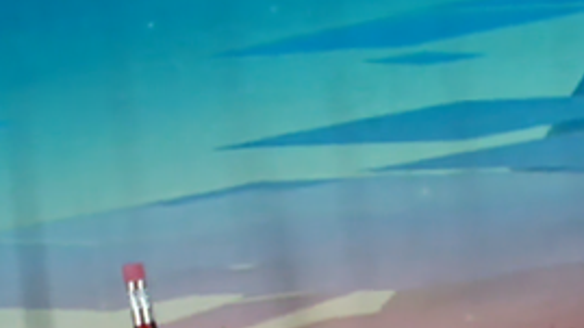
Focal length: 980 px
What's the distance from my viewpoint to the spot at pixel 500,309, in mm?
Around 357 millimetres.
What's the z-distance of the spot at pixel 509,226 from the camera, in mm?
It's about 360 millimetres away.
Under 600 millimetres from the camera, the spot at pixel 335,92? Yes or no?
Yes
